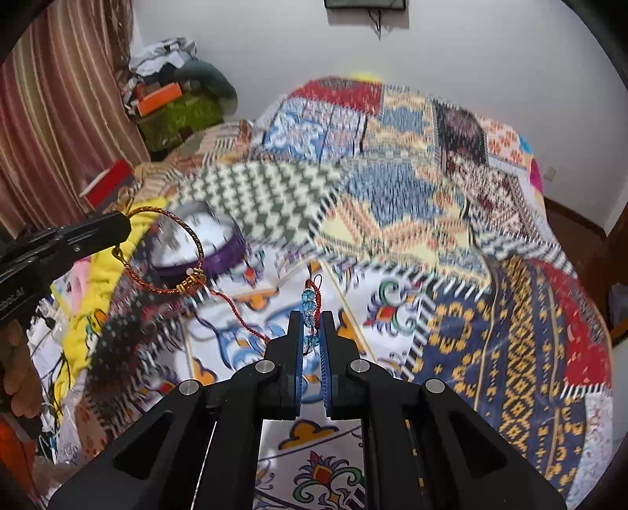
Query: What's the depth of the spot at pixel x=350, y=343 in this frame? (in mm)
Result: 92mm
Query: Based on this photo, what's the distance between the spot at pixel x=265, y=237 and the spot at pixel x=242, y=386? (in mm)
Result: 192mm
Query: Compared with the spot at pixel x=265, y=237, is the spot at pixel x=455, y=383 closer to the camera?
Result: yes
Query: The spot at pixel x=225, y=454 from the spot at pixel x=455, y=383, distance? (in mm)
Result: 180mm
